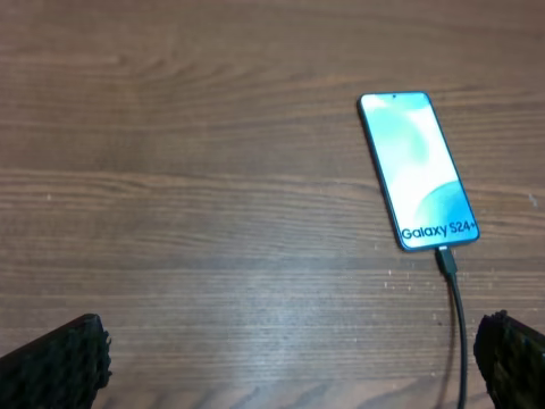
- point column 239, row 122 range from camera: 33.4 centimeters
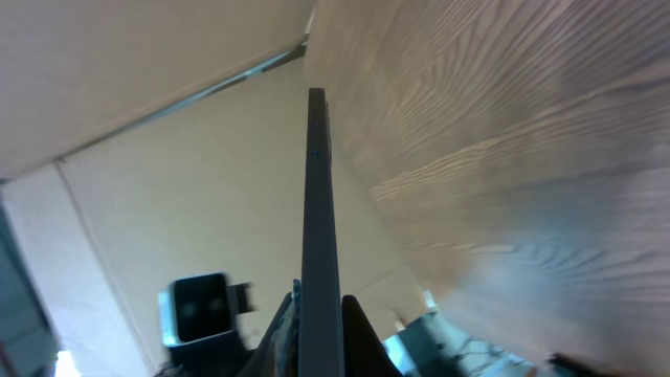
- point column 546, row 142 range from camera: 35.7 centimeters
